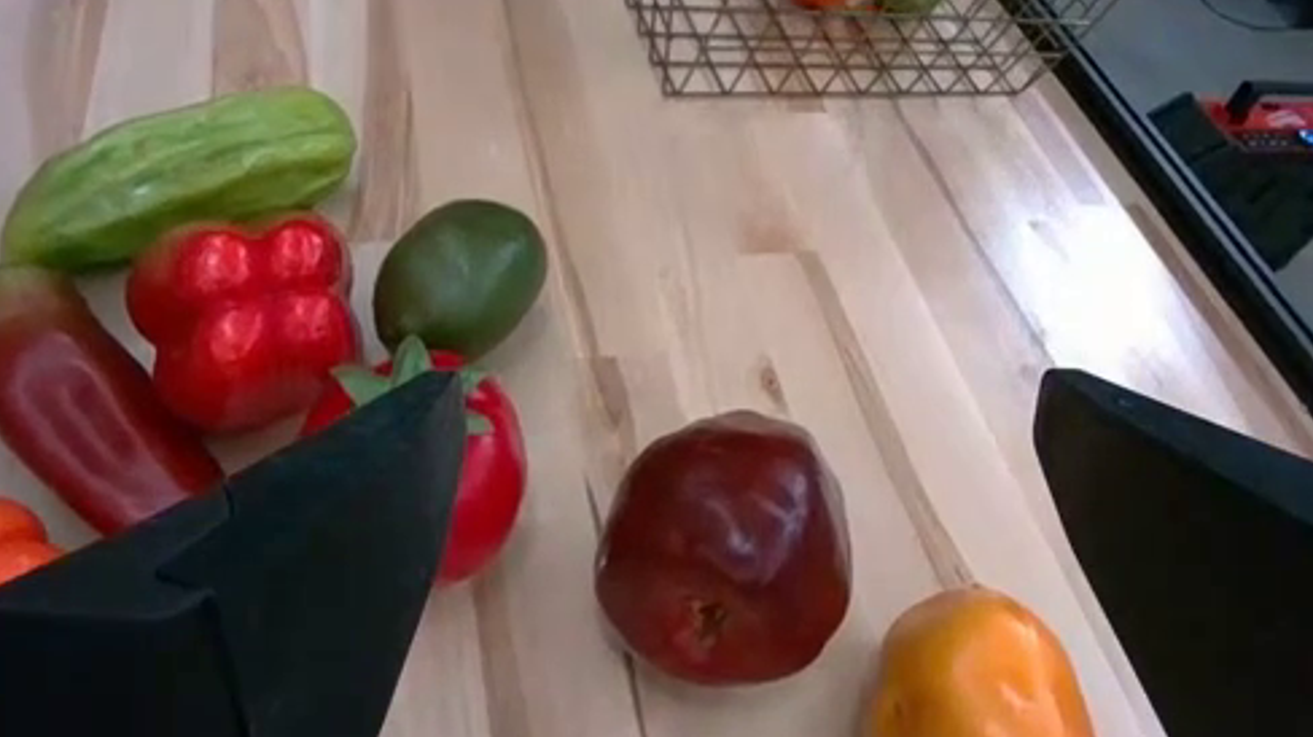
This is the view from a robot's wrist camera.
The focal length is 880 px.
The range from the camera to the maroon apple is 23.4 centimetres.
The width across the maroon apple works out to 7.3 centimetres.
